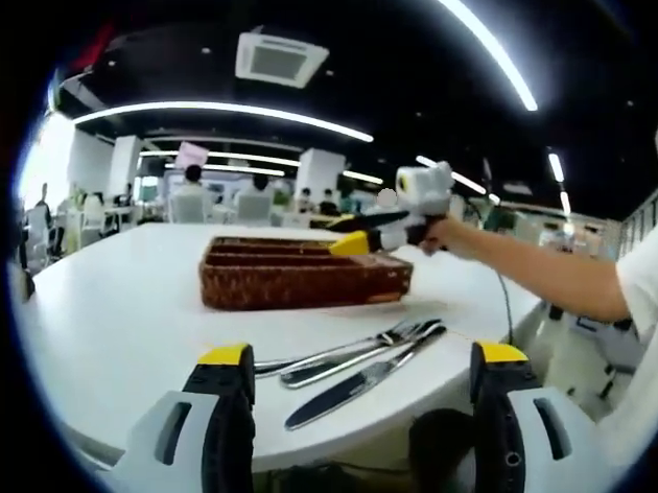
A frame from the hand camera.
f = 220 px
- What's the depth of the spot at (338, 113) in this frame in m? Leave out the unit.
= 3.18
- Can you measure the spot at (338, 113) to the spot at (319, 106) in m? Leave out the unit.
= 0.36
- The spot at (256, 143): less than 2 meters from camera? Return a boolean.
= False
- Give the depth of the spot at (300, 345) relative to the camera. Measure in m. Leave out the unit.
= 0.20
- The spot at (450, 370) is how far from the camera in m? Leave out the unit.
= 0.16
